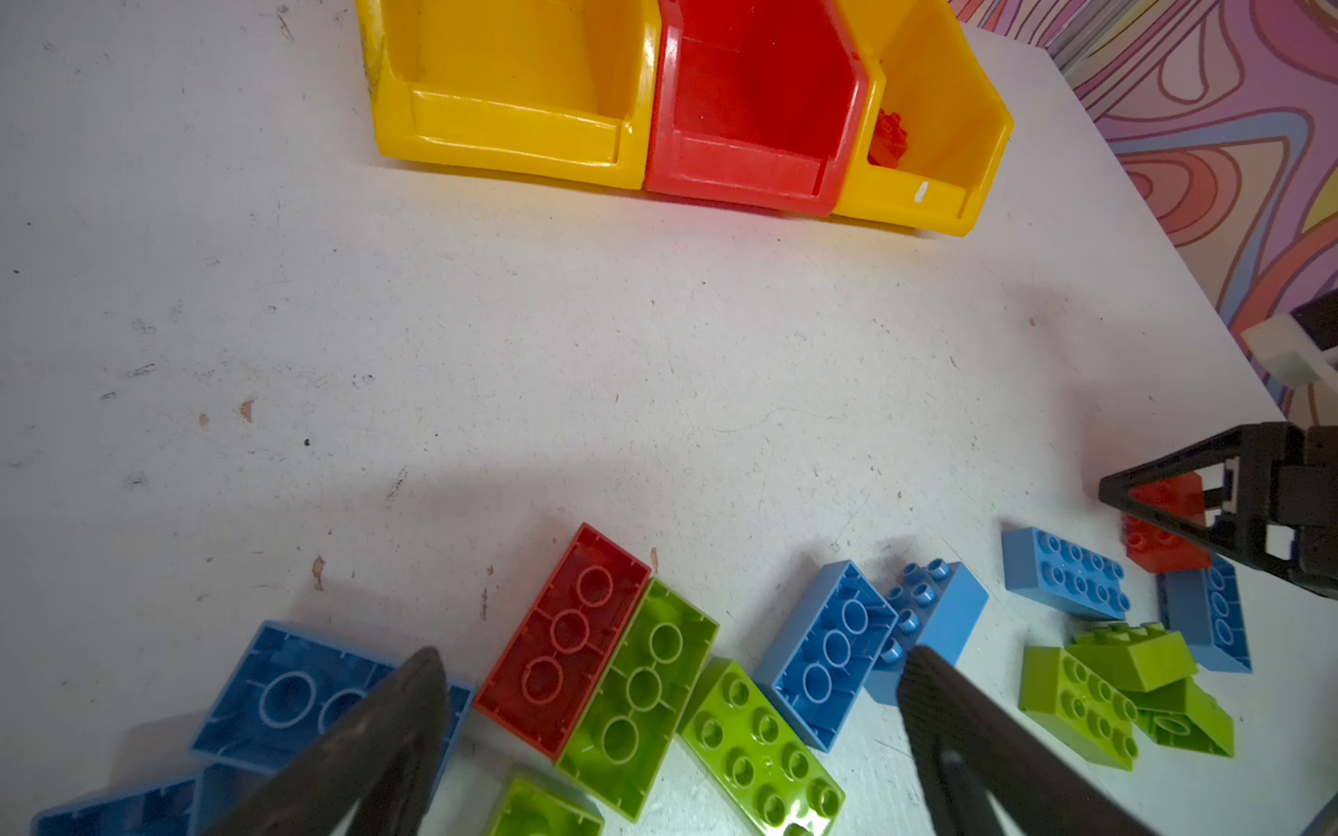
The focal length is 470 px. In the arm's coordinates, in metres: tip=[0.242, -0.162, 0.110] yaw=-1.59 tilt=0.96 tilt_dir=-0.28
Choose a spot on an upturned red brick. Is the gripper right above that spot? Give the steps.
Upturned red brick: at (565, 636)
Going straight down, the gripper lands at: (588, 670)
Error right in the picture ≈ -0.007 m
Error up in the picture ≈ 0.011 m
Picture right, in the arm's axes = (cos(yaw), sin(yaw)) = (cos(-1.59), sin(-1.59)) = (-0.019, -1.000)
Picture up, in the arm's axes = (-sin(yaw), cos(yaw)) = (1.000, -0.019)
Move = error right · picture right + error up · picture up = -0.007 · (-0.019, -1.000) + 0.011 · (1.000, -0.019) = (0.011, 0.007) m
New position = tip + move = (0.242, -0.162) + (0.011, 0.007) = (0.253, -0.155) m
Length of the move = √(0.011² + 0.007²) = 0.013 m
Lined up (within 0.02 m)? 0.013 < 0.02, so yes
